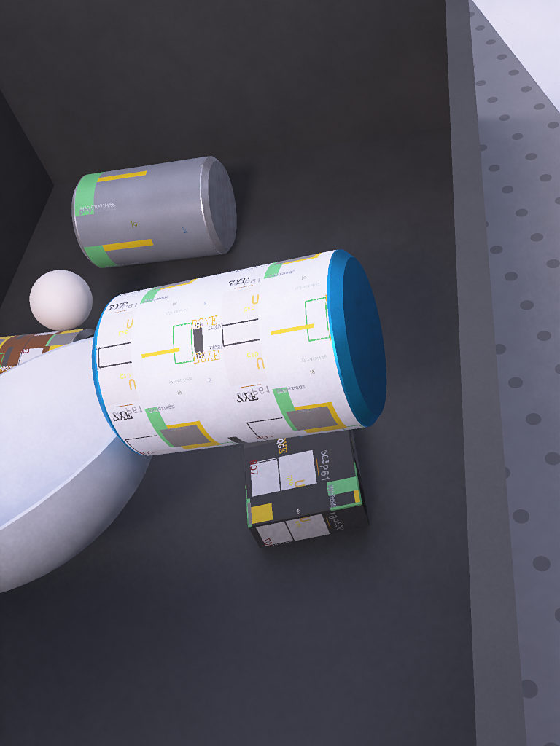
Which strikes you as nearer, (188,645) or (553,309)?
(188,645)

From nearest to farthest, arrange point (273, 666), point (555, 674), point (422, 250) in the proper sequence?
point (555, 674), point (273, 666), point (422, 250)

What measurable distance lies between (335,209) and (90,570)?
1.091 ft

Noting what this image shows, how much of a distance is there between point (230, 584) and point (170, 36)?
0.429 m

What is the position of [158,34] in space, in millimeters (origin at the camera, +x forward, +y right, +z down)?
(641, -95, -266)

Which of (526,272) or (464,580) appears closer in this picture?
(464,580)

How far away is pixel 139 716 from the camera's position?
42.3cm

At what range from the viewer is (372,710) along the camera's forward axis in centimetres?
39.6

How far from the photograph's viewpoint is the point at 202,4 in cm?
61.8

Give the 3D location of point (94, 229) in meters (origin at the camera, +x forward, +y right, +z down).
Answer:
(0.614, -0.139, -0.108)

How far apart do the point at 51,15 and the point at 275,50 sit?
177 millimetres

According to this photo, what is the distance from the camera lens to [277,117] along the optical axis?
0.688 m

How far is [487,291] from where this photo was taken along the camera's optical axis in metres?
0.257

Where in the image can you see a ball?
(60, 300)

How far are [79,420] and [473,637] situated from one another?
1.130ft

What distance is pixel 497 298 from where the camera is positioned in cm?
54.8

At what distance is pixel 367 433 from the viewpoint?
19.73 inches

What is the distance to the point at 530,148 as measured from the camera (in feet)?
2.096
